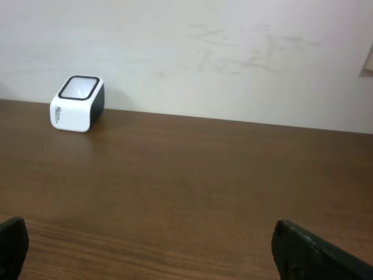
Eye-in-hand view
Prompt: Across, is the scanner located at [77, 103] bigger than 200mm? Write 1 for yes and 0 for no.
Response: 0

